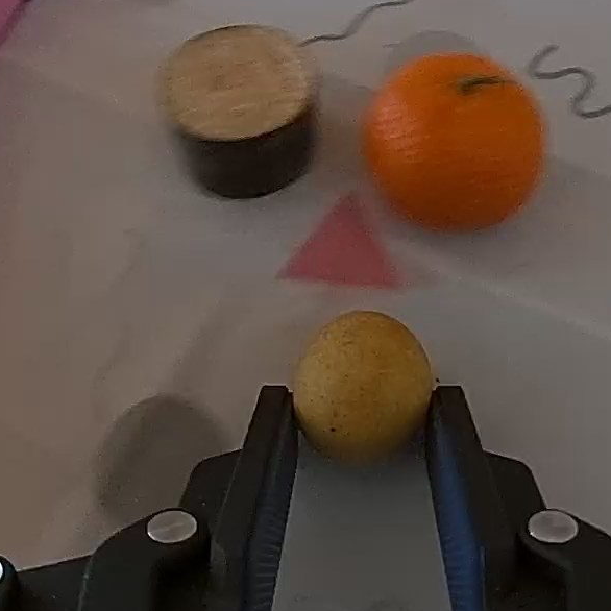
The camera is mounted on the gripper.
<question>Which item is narrower across in real life, the small yellow fruit at <364, 373> or the small orange at <451, 133>?
a: the small yellow fruit b: the small orange</question>
<answer>a</answer>
<question>Is the dark cut cylinder at <237, 87> narrow enough for a 0.9in grip?
a: No b: Yes</question>
<answer>a</answer>
<question>Compared to the dark cut cylinder at <237, 87>, is the small orange at <451, 133> more to the left or to the right in this photo?
a: right b: left</question>
<answer>a</answer>
<question>To bring the small yellow fruit at <364, 373> to the dark cut cylinder at <237, 87>, should the robot move it toward the left or the right side of the image?
a: left b: right</question>
<answer>a</answer>
